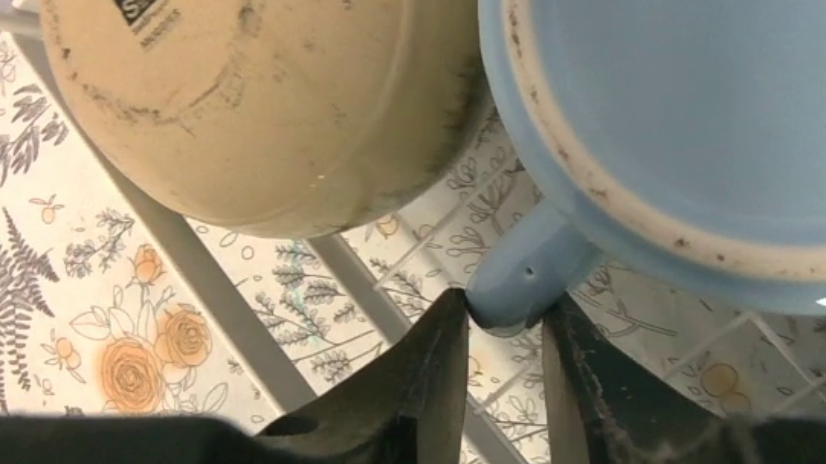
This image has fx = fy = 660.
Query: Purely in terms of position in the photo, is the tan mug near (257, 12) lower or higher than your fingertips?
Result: higher
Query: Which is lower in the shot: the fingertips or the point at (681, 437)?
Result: the point at (681, 437)
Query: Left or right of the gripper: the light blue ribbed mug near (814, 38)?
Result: right
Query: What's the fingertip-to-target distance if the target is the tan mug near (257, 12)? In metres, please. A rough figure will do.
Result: 0.08
